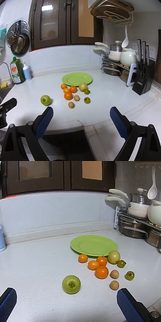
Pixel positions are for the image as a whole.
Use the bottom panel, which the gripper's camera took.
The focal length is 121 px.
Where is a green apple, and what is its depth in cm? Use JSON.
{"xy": [71, 284], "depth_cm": 30.3}
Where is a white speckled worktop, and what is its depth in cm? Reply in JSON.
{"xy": [28, 278], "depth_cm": 37.2}
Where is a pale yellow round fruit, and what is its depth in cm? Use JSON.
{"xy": [114, 256], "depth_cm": 41.8}
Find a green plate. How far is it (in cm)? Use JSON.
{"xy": [94, 245], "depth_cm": 57.1}
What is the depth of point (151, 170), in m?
0.477
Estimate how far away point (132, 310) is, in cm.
7.5
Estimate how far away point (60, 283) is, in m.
0.355
